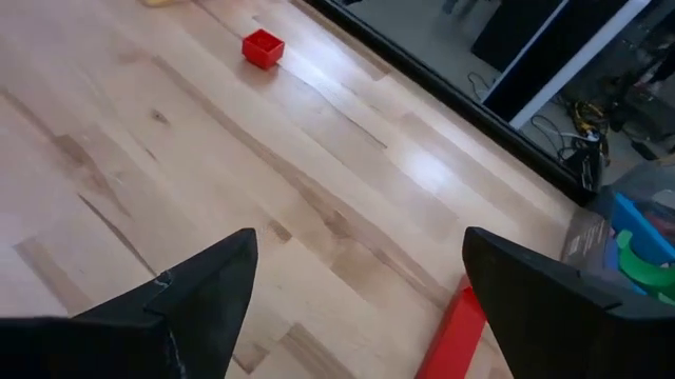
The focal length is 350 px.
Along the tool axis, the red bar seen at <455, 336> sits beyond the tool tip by 9cm.
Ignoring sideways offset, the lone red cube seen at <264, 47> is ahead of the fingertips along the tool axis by 29cm.
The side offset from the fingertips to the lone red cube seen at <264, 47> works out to 9cm to the left.
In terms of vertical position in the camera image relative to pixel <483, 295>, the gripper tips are further up.
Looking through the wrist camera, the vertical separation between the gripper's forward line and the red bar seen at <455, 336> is 13cm down.
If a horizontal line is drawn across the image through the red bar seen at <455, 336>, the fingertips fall above it.
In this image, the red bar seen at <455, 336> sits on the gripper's right.
